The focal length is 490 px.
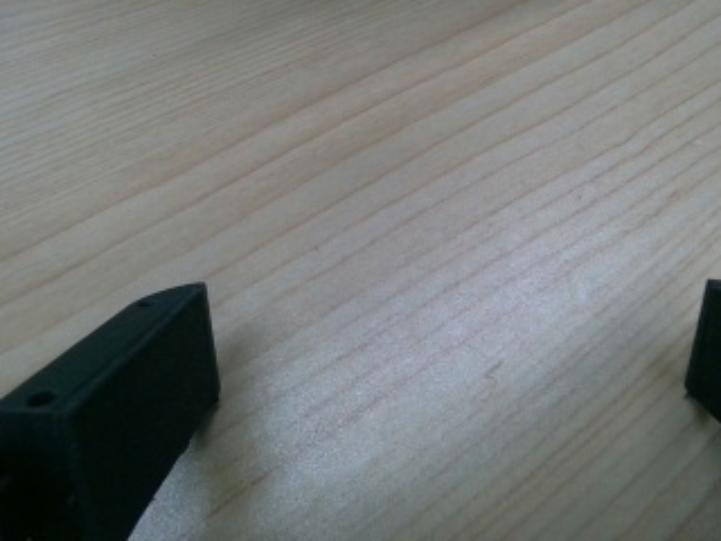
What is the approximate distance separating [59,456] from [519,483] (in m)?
0.097

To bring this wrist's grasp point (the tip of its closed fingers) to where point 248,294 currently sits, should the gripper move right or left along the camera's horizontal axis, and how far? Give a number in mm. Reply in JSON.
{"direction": "left", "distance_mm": 51}

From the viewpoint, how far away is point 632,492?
0.369 feet

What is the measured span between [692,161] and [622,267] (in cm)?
5.3

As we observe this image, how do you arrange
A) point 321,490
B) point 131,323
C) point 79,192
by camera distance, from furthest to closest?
point 79,192 → point 321,490 → point 131,323

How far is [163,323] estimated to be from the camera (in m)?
0.081

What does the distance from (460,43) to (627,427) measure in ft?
0.494

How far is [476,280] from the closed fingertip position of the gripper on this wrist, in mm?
35

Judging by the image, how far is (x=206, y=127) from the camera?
17.6 centimetres

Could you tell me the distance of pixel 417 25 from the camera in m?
0.196

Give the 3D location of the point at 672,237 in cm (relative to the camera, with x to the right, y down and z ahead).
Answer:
(9.8, -1.0, 14.6)

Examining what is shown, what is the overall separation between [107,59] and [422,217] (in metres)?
0.140

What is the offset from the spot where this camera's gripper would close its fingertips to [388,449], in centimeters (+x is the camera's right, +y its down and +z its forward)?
(-1.1, 3.7, 0.9)

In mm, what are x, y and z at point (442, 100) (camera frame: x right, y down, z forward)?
(30, -62, 177)

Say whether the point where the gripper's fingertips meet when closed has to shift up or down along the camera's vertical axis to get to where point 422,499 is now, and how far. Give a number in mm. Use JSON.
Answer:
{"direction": "down", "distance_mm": 47}

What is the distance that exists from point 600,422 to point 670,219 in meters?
0.072

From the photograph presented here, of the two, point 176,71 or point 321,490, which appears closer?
point 321,490

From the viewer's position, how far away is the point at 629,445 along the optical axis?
0.386ft

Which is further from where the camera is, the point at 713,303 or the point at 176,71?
the point at 176,71

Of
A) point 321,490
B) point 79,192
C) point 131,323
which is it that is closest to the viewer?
point 131,323

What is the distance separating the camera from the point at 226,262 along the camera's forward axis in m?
0.150

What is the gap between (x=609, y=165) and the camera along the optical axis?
16.0 cm

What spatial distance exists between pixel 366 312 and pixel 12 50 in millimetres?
178

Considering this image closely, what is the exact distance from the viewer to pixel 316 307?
14.1cm

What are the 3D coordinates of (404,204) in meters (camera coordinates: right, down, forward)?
(0.014, -0.021, 0.157)

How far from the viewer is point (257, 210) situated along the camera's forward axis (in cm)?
15.8

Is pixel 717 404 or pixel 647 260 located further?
pixel 647 260
